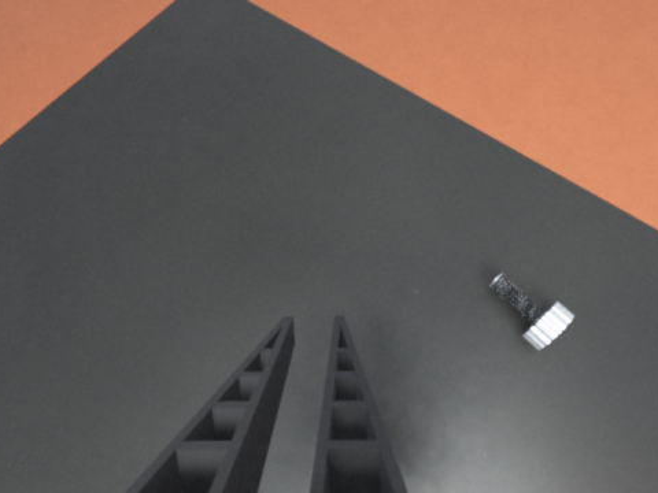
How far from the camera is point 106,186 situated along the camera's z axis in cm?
29.0

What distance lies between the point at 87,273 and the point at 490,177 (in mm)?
253

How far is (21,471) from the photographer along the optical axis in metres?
0.23

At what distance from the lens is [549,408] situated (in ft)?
0.63

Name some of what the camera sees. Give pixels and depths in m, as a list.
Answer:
- bolt [539,321]: 0.188 m

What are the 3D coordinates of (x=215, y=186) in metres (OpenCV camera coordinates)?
(-0.072, -0.039, 0.275)

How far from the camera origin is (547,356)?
0.661ft

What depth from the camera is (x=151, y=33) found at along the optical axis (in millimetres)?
340

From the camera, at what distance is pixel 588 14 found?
54.32 inches

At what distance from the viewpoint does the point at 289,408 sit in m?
0.21

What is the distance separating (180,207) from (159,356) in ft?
0.31

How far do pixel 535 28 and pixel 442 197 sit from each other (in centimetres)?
151.2

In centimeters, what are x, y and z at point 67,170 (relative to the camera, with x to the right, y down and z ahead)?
(-18.0, -5.3, 30.1)

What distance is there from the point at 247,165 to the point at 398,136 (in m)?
0.10

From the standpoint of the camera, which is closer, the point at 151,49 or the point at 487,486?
the point at 487,486

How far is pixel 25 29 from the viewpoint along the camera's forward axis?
184.4 cm
